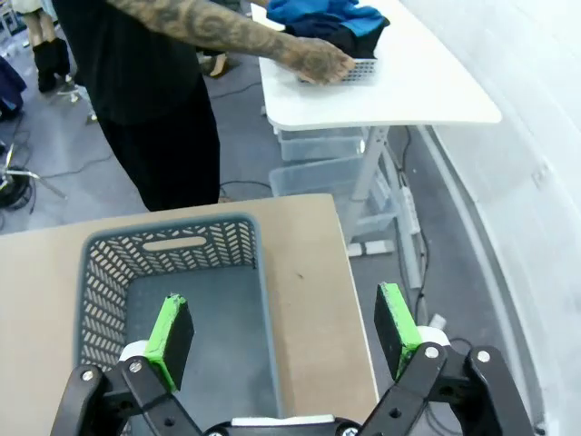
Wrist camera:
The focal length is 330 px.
- Could you check if the spot at (550, 88) is closer to the camera than 57 centimetres? Answer yes or no.
- No.
- From where this photo was taken, how far away is the spot at (266, 129)?
- 189.2 centimetres.
- Which is closer: the spot at (249, 165), the spot at (427, 261)?
- The spot at (427, 261).
- Compute the norm of the vector from the spot at (528, 218) to the spot at (301, 85).
- 112.5 centimetres.
- Depth to the spot at (435, 358), please.
- 8.6 centimetres.
- Is it the spot at (528, 218) or the spot at (301, 85) that's closer to the camera?
- The spot at (301, 85).
